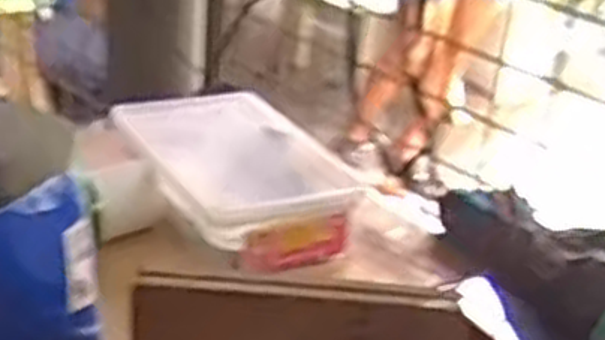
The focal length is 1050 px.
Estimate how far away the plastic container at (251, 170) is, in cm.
95.7
